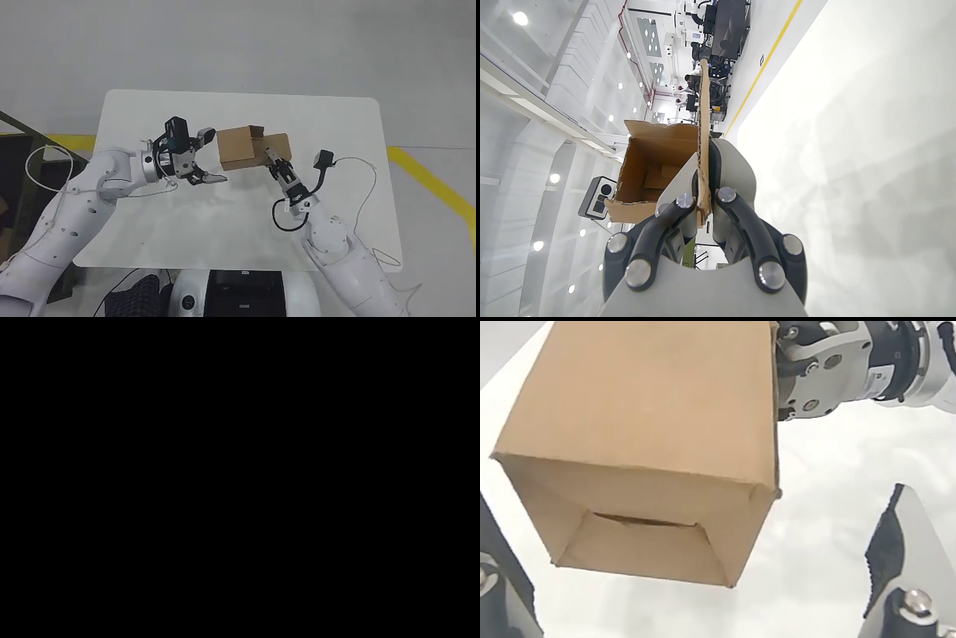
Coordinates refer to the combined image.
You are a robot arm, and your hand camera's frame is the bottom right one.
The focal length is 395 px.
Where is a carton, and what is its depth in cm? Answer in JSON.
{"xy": [646, 417], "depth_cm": 11.6}
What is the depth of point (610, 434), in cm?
11.2
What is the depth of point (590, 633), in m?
0.31
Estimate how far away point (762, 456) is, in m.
0.11
